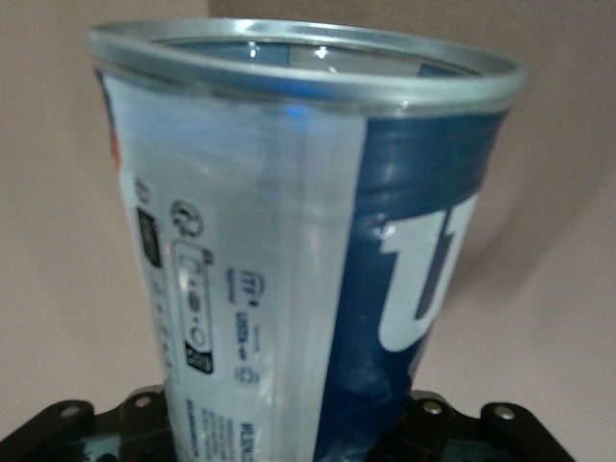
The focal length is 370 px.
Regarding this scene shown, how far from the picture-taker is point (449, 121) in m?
0.061

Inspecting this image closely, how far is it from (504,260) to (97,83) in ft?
0.487

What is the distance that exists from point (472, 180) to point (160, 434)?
0.303ft

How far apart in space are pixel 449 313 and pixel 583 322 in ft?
0.163

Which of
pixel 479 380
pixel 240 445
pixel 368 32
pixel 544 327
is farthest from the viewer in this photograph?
pixel 479 380

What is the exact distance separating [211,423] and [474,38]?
118 millimetres

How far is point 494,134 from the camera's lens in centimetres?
8.0

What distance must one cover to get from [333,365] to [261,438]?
0.025 m

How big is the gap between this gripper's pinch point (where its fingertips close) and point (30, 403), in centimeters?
16.9

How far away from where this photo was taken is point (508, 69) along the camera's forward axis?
0.100m

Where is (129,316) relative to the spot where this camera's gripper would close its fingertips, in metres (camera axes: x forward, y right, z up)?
(0.005, -0.073, 0.025)

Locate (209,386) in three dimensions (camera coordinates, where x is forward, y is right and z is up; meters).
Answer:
(0.077, -0.021, -0.031)

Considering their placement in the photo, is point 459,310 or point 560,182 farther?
point 459,310

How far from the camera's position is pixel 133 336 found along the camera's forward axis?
17.7 cm

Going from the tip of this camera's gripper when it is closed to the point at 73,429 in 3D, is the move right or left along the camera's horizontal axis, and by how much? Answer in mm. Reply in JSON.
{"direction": "left", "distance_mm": 55}

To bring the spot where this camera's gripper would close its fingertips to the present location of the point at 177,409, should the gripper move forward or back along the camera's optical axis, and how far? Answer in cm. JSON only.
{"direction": "back", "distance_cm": 7.8}

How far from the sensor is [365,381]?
81 millimetres

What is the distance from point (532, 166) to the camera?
113 millimetres

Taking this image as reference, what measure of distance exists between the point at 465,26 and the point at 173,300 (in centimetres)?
10.1

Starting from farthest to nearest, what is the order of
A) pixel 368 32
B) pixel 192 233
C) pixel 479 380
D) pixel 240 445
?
pixel 479 380 → pixel 368 32 → pixel 240 445 → pixel 192 233

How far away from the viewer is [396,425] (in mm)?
94

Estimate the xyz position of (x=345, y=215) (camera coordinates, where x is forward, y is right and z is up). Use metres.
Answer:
(0.062, 0.006, 0.003)

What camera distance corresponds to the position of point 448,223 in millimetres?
72

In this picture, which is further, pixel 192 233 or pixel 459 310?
pixel 459 310

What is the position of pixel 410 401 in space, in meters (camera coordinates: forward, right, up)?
(0.112, 0.030, -0.051)

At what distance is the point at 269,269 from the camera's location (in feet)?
0.208

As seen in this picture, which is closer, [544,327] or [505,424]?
[505,424]
